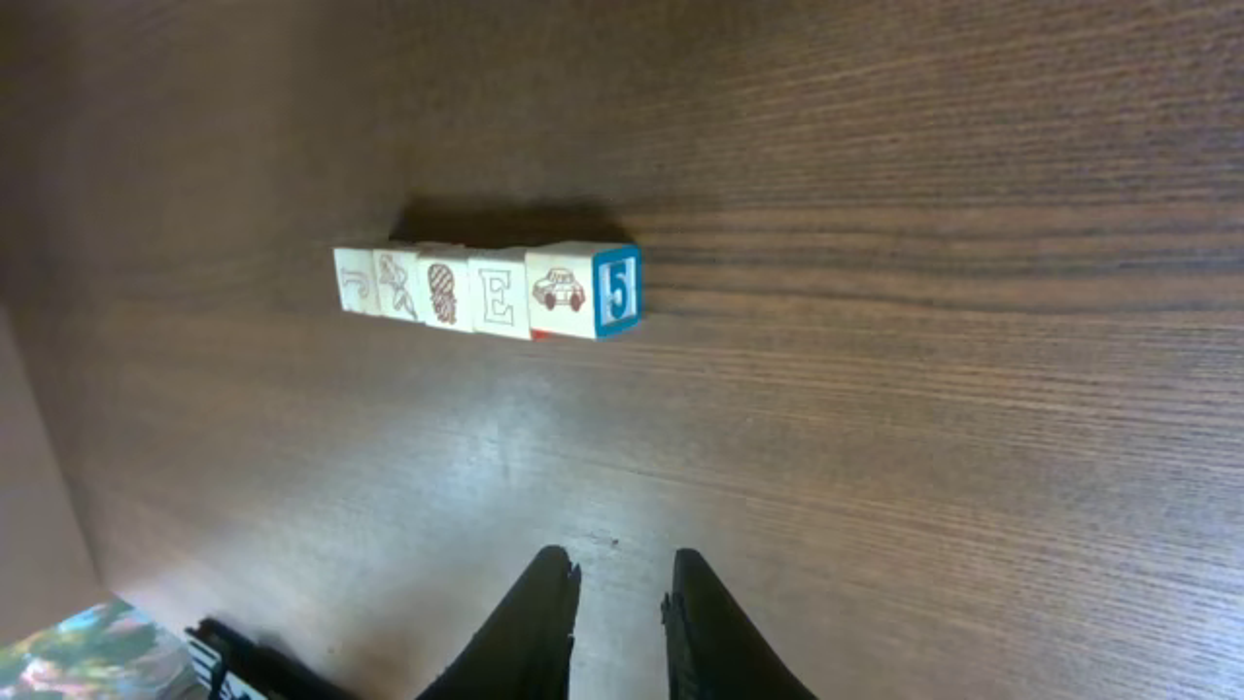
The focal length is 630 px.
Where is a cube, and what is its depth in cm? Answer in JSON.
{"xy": [586, 280], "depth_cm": 21.5}
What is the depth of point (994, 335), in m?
0.18
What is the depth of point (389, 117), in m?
0.29
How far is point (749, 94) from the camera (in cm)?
19.9
